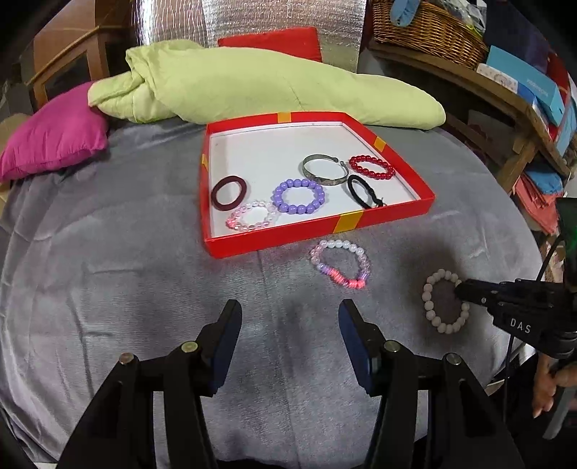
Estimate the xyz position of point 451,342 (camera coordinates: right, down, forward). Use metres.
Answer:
(0.154, 0.090, 0.152)

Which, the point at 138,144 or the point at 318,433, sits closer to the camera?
the point at 318,433

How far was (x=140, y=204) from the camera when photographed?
0.25 m

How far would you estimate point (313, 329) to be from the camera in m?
0.17

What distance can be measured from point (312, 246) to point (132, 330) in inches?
7.40

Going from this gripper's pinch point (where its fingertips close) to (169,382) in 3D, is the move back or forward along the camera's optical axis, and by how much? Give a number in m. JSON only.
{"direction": "back", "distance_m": 0.076}

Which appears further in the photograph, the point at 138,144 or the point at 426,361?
the point at 138,144

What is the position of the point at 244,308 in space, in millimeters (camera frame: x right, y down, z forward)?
(-35, 50, 173)

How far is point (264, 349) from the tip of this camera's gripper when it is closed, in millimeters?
52

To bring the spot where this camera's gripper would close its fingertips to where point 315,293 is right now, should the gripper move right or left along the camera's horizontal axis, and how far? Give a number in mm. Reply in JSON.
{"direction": "right", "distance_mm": 23}

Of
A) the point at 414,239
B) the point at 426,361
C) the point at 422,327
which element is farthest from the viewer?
the point at 414,239

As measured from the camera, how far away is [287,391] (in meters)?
0.14

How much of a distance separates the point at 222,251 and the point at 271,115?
28.3cm

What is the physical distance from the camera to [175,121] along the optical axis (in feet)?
1.23

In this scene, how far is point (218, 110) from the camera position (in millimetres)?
351

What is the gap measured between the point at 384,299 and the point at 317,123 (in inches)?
13.41

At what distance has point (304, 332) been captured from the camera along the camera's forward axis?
6.42 inches

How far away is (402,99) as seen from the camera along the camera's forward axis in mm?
375

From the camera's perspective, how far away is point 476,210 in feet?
0.86

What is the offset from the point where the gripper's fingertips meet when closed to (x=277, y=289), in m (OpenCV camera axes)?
(-0.009, 0.000, 0.053)

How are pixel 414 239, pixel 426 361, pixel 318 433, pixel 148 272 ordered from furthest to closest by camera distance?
pixel 414 239 → pixel 148 272 → pixel 318 433 → pixel 426 361

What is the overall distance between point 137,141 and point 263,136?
0.31 meters

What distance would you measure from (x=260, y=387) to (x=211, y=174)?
257mm

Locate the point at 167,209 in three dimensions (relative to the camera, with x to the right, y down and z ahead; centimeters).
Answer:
(-14.8, -4.6, 23.9)

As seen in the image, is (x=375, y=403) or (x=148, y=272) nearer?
(x=375, y=403)

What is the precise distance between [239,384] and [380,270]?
6.18 inches

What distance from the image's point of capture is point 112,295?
16.8 centimetres
